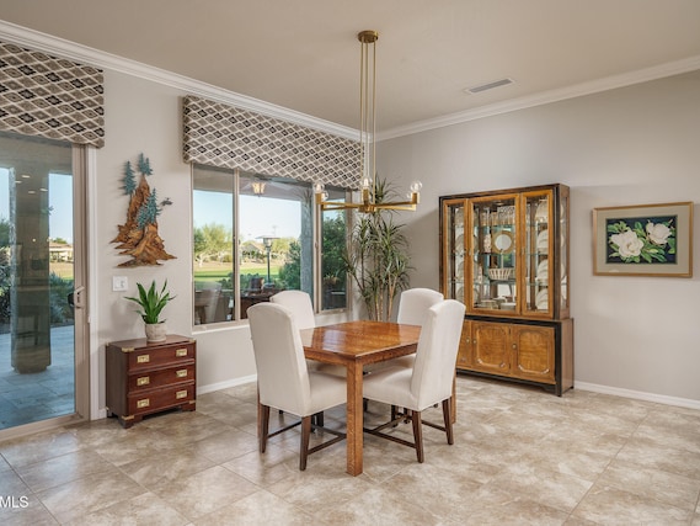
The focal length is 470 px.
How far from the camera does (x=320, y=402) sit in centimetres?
285

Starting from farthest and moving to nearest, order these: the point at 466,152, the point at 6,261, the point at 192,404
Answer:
the point at 466,152 > the point at 192,404 > the point at 6,261

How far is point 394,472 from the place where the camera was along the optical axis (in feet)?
9.12

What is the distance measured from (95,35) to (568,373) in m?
4.82

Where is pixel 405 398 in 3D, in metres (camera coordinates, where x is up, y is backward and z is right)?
(-0.83, -2.89, 0.34)

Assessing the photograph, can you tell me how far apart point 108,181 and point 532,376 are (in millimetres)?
4079

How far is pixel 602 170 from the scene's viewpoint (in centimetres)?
443

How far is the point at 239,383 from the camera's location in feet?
15.3

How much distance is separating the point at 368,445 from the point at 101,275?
244cm

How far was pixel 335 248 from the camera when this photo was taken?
5.87 metres

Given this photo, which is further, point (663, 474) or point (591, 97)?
point (591, 97)

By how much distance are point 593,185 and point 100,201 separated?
4.32 metres

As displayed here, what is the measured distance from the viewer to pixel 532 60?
3.89 metres

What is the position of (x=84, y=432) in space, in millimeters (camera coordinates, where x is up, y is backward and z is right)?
(-1228, -3341, -1922)

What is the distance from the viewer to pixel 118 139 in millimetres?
3786

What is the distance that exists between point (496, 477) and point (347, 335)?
1281 millimetres

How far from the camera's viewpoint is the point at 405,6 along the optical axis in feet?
9.88

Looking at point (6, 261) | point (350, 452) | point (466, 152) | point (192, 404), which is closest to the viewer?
point (350, 452)

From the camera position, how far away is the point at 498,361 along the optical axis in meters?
4.67

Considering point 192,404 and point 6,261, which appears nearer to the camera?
point 6,261

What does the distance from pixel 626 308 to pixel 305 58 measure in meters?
3.53

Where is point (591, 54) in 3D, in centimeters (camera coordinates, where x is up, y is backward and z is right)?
(163, -378, 189)
